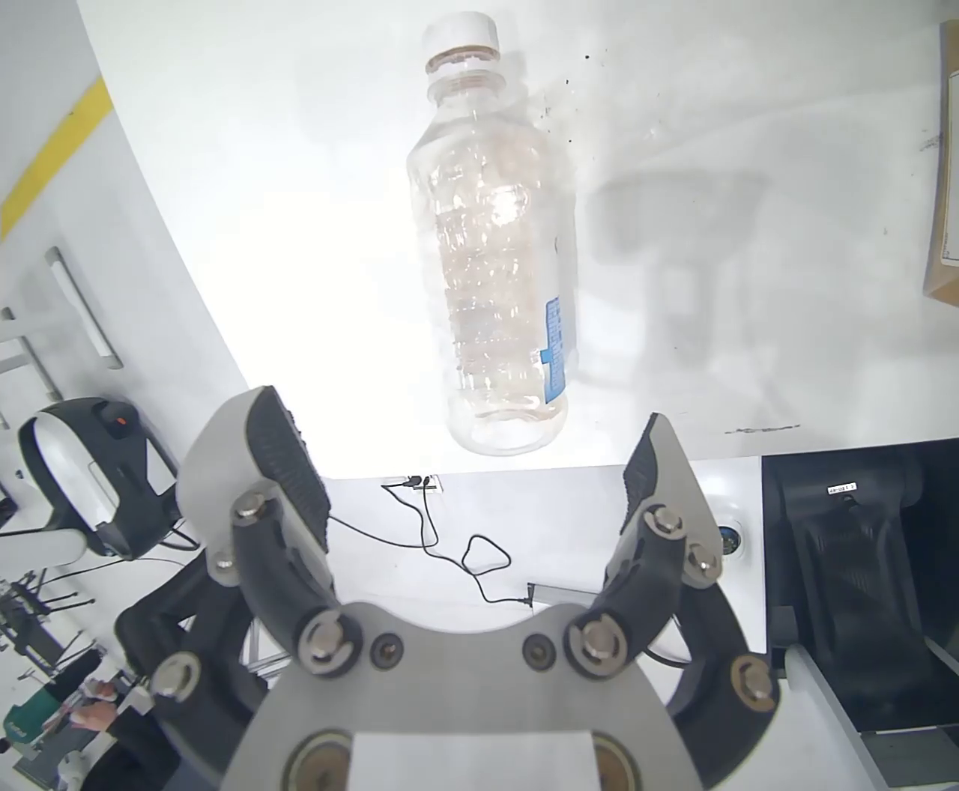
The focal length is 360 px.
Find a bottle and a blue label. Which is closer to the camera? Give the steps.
Bottle: at (481, 171), depth ≈ 14.7 cm
Blue label: at (551, 355), depth ≈ 16.7 cm
Comparison: 14.7 < 16.7
Closer: bottle
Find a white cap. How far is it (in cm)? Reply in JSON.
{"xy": [467, 28], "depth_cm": 12.3}
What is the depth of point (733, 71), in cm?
13.4
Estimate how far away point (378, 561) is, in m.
1.382
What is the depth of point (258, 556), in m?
0.074
